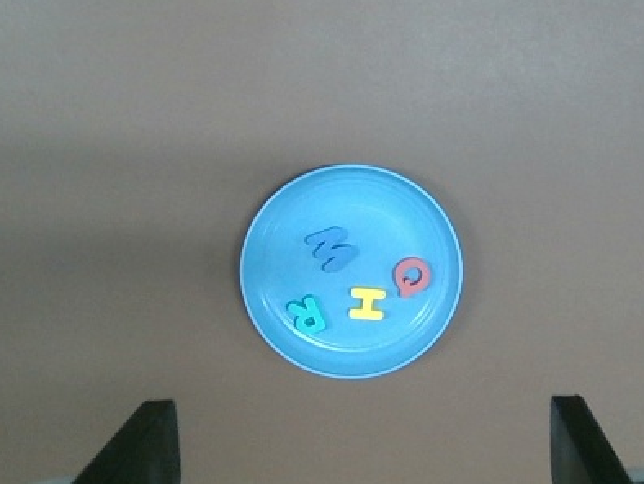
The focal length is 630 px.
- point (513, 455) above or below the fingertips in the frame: below
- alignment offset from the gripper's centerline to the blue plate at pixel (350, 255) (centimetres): left 3.7, then down 6.1
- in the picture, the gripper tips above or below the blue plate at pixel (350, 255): below
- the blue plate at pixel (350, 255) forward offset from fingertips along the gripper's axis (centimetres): 41.1
